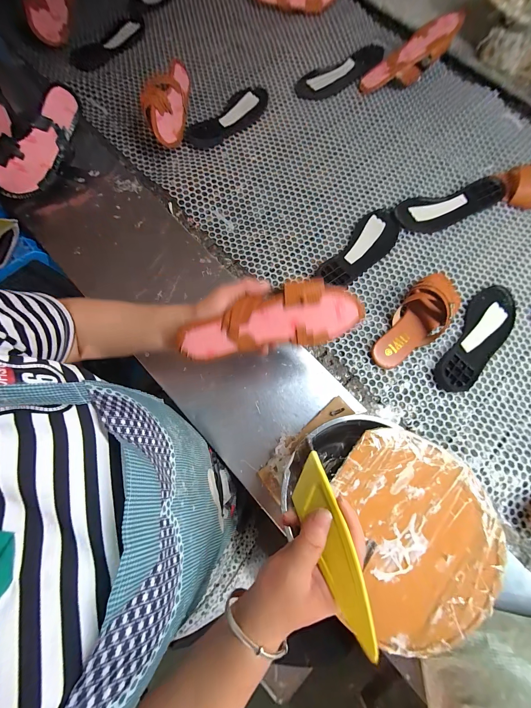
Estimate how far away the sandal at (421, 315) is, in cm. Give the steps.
Edges: (448, 277), (387, 369)
Physical span: about 20.6 cm
Apparent span = sqrt((448 - 387)^2 + (369 - 277)^2) = 110 px
Focal length: about 250 px
Depth = focal length * physical span / apparent span = 250 * 20.6 / 110 = 46.8 cm
